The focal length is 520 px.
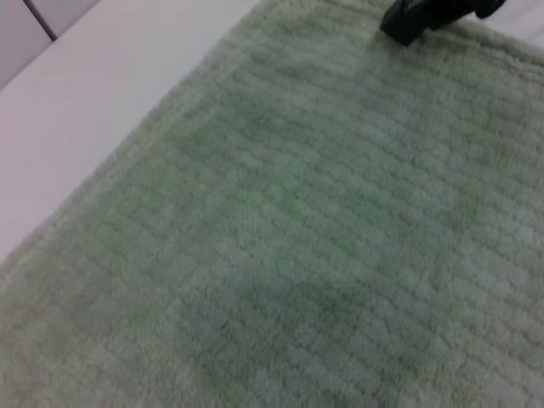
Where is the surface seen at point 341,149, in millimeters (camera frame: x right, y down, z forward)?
(38, -29, 262)

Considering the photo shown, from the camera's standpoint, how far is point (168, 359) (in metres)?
0.23

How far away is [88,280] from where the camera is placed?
251 mm

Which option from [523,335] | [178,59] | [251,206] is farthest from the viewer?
[178,59]

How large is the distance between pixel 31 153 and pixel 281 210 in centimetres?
15.7

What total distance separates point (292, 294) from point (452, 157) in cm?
10.1

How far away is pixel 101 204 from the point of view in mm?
272

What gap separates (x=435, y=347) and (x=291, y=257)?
0.07m

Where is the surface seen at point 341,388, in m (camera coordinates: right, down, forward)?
(0.030, 0.073, 0.208)

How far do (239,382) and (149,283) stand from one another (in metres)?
0.06

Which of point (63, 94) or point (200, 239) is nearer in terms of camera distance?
point (200, 239)

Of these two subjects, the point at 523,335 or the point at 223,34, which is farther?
the point at 223,34

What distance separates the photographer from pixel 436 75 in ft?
0.89

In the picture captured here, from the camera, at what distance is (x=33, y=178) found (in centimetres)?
29.4

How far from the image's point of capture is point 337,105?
27.5cm

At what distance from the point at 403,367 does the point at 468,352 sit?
2.7 centimetres

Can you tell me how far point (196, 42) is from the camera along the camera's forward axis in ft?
1.06

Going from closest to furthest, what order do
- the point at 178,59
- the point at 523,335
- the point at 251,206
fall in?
1. the point at 523,335
2. the point at 251,206
3. the point at 178,59

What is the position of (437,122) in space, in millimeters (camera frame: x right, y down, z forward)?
(85, -42, 259)

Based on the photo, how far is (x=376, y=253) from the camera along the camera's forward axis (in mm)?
233

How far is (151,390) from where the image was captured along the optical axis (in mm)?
219

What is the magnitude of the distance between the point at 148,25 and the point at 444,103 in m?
0.19

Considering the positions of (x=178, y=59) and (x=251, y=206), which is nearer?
(x=251, y=206)
